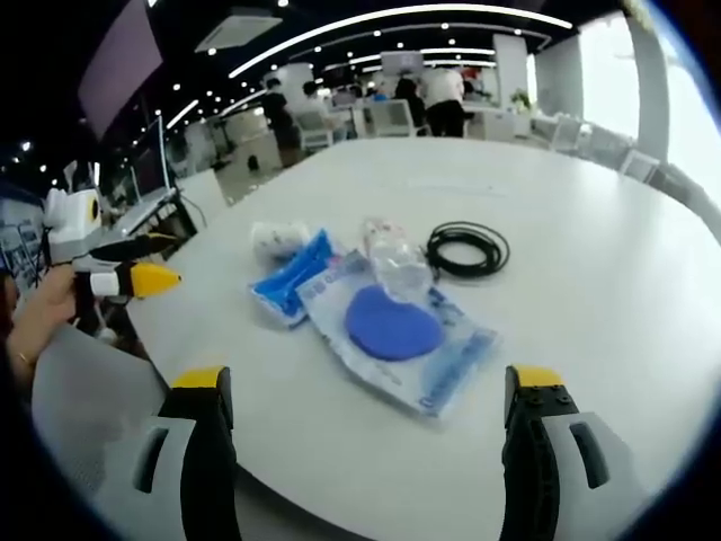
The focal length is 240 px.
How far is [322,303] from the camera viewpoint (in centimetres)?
27.1

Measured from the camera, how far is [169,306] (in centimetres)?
33.4

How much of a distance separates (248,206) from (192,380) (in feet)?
2.09

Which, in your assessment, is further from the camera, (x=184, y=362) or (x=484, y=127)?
(x=484, y=127)

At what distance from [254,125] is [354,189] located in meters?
5.07

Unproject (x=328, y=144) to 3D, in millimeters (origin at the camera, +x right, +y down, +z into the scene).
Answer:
(-464, -1510, 2690)

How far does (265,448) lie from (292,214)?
0.45 m

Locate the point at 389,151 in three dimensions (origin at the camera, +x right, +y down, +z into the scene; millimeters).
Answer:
(87, -423, 811)

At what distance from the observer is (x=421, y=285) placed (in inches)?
9.61

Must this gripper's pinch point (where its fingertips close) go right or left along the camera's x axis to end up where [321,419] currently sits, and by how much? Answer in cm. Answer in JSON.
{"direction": "left", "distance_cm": 5.0}

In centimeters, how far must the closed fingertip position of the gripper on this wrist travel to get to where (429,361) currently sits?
9.4

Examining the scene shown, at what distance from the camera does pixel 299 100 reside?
95.59 inches

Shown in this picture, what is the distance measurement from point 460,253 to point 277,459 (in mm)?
330

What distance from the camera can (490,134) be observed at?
2328mm

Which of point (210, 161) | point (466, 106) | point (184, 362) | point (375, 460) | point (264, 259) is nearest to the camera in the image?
point (375, 460)

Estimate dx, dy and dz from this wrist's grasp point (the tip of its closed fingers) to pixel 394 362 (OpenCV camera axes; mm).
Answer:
(16, 34, 80)

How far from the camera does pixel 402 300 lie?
250 mm

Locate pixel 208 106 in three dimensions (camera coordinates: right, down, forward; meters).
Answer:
(-3.366, -3.428, 3.449)

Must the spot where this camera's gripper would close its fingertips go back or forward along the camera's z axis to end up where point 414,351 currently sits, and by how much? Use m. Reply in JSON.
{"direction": "forward", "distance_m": 0.082}

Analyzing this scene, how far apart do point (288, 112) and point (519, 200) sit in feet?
10.39

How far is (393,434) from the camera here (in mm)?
161

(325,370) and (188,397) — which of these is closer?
(188,397)

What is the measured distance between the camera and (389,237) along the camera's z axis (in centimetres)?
27.9

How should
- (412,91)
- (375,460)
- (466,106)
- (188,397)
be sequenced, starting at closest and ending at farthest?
(188,397) < (375,460) < (412,91) < (466,106)

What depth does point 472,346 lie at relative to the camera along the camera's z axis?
0.644 ft

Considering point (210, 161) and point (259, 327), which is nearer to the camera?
point (259, 327)

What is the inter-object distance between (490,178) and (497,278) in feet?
1.21
